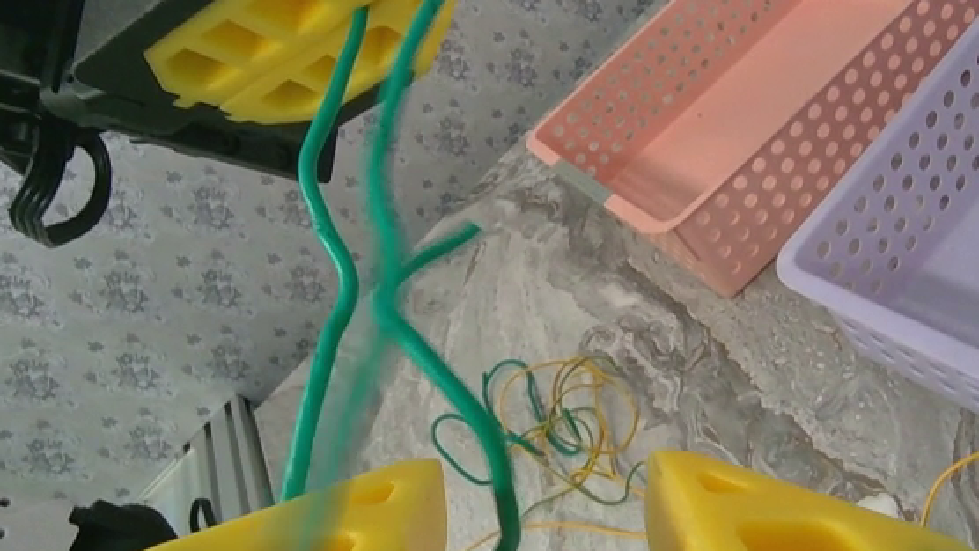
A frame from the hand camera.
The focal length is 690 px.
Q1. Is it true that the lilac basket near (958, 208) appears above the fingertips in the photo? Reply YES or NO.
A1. YES.

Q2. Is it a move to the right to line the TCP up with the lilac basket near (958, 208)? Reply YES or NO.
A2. YES.

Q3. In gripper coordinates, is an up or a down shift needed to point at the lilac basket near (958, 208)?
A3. Down.

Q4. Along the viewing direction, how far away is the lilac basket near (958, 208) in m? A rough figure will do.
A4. Around 0.36 metres.

